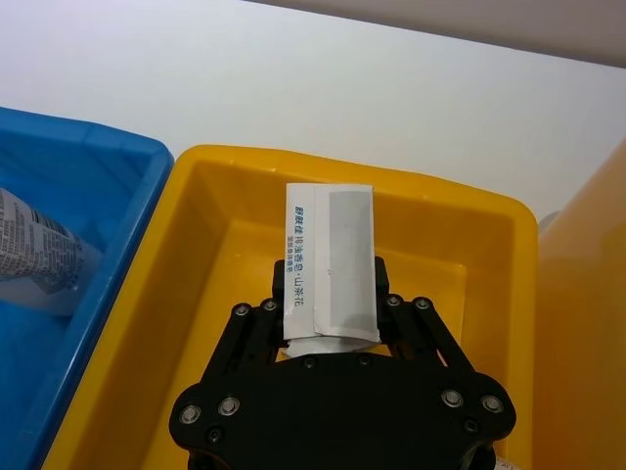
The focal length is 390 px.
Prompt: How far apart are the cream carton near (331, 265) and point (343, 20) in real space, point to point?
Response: roughly 292 millimetres

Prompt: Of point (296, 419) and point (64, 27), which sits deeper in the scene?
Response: point (64, 27)

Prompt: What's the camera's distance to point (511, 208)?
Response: roughly 185 millimetres

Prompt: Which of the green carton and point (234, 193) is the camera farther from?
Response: not found

